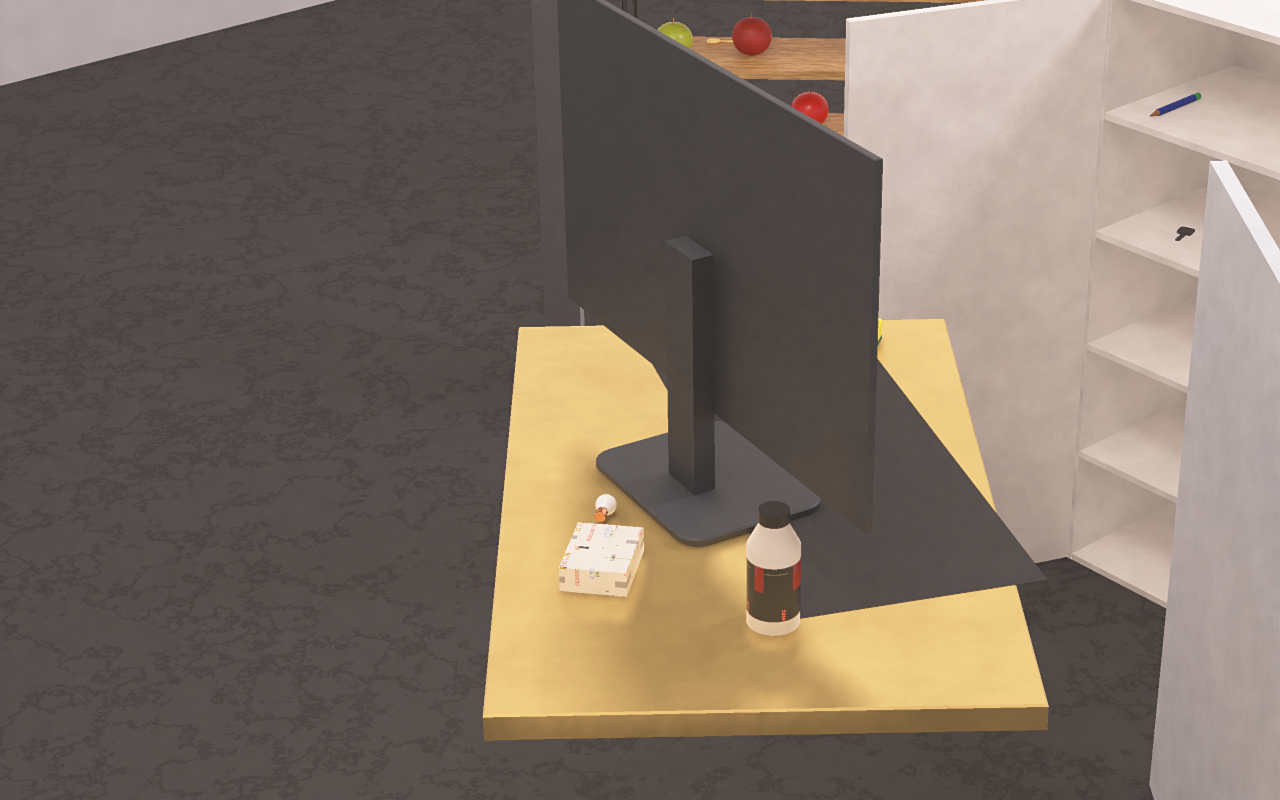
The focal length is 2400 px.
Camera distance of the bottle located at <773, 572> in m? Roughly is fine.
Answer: Its depth is about 2.3 m.
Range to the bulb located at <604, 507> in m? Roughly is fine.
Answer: Estimated at 2.5 m.
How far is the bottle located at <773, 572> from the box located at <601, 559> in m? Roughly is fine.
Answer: Straight line: 0.2 m.
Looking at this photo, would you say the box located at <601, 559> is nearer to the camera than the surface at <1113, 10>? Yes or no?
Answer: yes
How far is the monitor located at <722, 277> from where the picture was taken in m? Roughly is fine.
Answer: Approximately 2.4 m.
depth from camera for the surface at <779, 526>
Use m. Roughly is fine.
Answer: It's roughly 2.2 m from the lens.
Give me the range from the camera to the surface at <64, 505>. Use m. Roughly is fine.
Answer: It's about 4.0 m away.
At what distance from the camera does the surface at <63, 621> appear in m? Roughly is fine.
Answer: I'd estimate 3.7 m.
